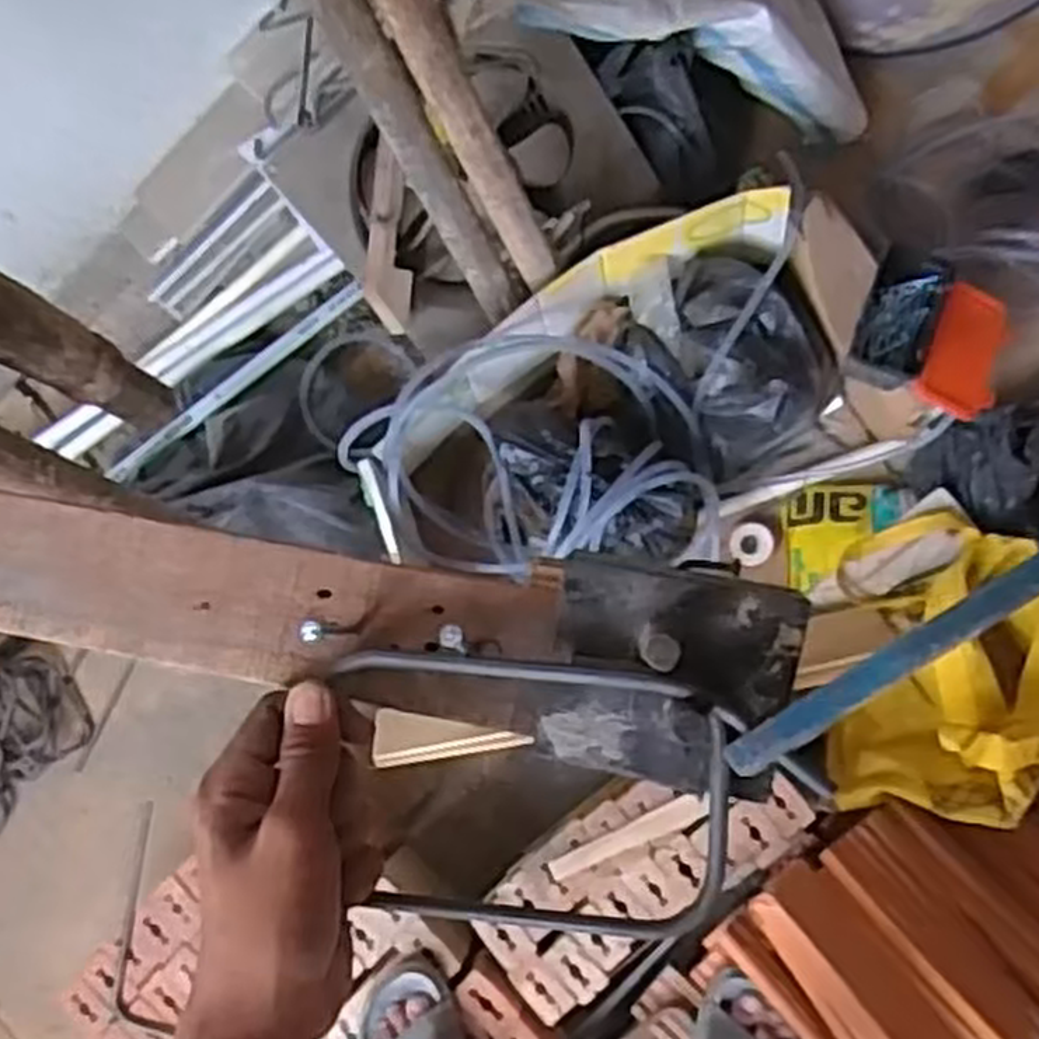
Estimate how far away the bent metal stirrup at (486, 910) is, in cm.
41.2
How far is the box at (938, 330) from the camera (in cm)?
117.8
